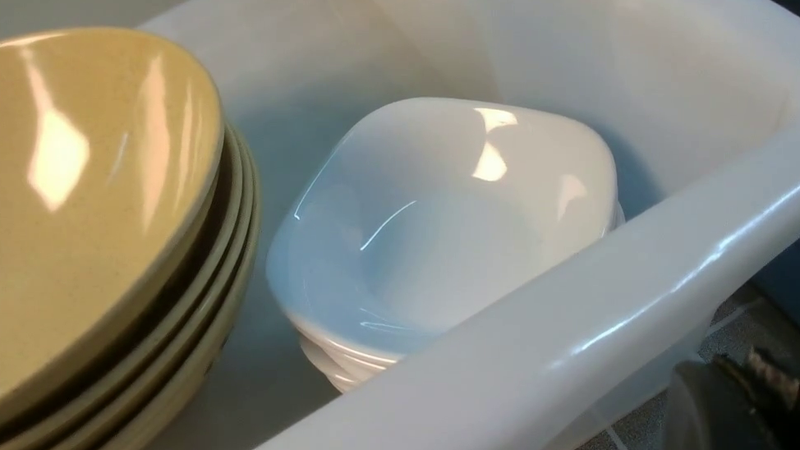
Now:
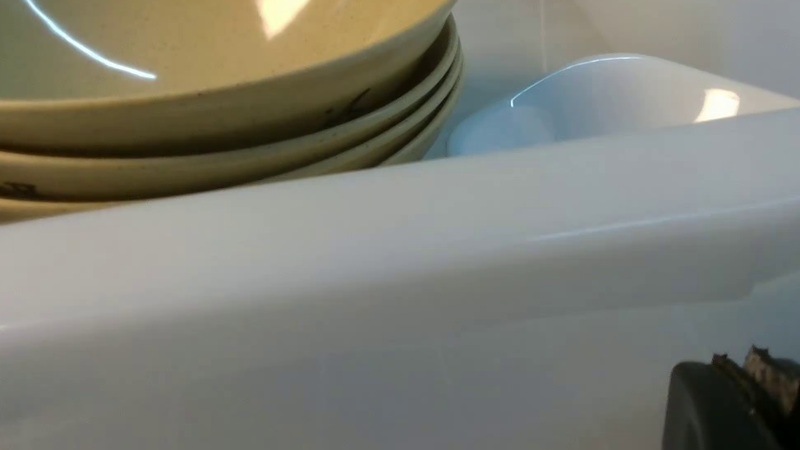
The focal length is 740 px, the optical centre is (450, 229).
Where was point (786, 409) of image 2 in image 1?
on the gripper
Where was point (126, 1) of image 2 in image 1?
out of view
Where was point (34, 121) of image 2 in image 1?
out of view
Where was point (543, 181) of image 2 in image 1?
out of view
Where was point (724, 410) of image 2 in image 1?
on the gripper
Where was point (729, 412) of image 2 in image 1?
on the gripper
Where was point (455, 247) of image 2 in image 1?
out of view
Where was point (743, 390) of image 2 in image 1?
on the gripper
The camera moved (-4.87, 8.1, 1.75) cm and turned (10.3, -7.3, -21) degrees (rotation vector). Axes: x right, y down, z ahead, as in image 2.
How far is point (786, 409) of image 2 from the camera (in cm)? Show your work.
In image 1: it moves with the camera, so can't triangulate
Estimated depth: about 9.9 cm
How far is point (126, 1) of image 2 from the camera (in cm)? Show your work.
In image 1: out of view, so can't triangulate
Estimated depth: about 36.8 cm
